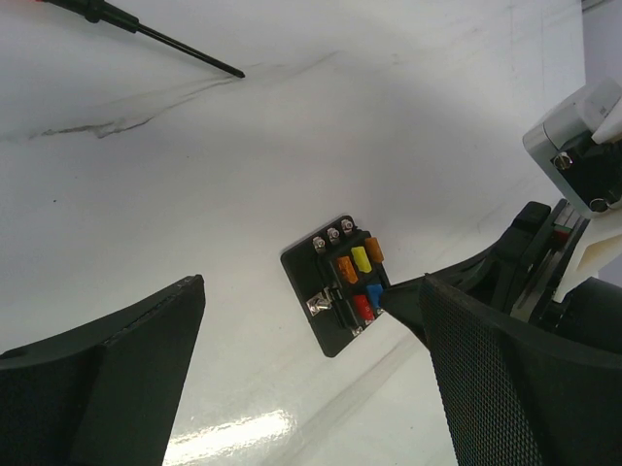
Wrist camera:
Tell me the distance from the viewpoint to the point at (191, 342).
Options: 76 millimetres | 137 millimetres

137 millimetres

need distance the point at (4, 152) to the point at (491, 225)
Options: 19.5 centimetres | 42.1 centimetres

42.1 centimetres

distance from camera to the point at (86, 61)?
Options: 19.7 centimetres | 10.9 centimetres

19.7 centimetres

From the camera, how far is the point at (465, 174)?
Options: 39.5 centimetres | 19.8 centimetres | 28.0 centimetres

39.5 centimetres

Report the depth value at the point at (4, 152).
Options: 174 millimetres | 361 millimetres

174 millimetres

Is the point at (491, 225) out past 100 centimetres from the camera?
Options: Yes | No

No

